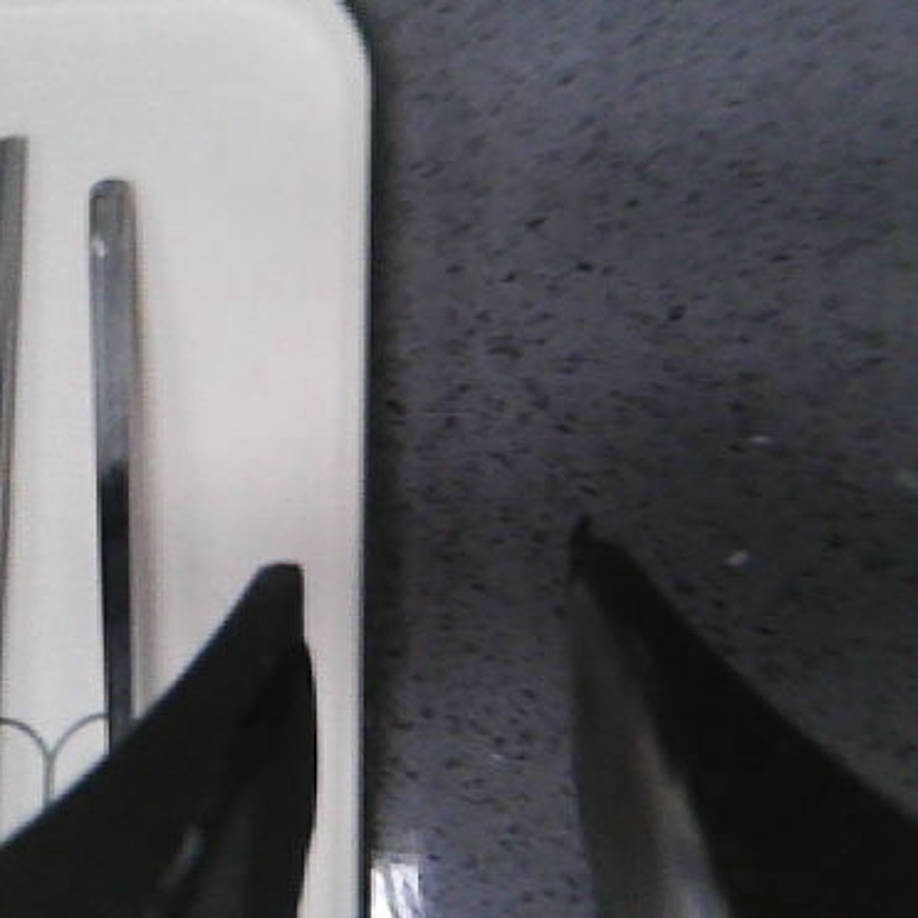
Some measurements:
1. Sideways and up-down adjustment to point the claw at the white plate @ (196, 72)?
left by 5.3cm, then up by 2.5cm
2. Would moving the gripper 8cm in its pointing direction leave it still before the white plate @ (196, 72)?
yes
